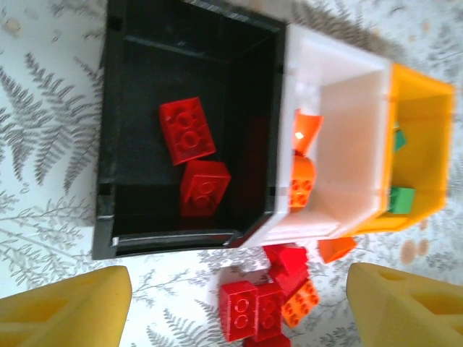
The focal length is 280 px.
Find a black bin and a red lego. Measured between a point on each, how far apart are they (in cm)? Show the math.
Black bin: at (211, 50), depth ~ 24.0 cm
Red lego: at (184, 124), depth ~ 22.8 cm
Offset in the image plane ~ 6.9 cm
Depth offset = 24.0 - 22.8 = 1.2 cm
Total distance = sqrt(offset in the image plane**2 + depth offset**2) = sqrt(6.9**2 + 1.2**2) = 7.0 cm
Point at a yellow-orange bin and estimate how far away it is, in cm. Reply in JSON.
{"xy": [422, 100], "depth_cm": 32.9}
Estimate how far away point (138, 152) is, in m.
0.23
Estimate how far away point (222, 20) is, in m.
0.19
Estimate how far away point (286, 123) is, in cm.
20.8
